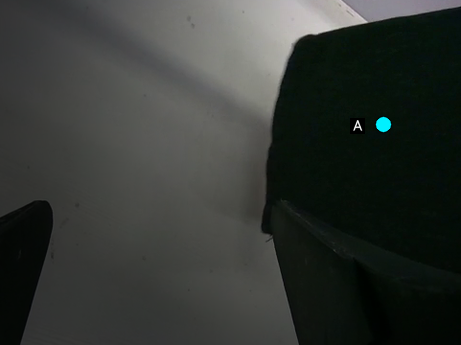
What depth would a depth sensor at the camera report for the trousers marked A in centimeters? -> 31.3cm
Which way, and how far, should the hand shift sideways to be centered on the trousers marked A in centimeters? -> Right 18.2cm
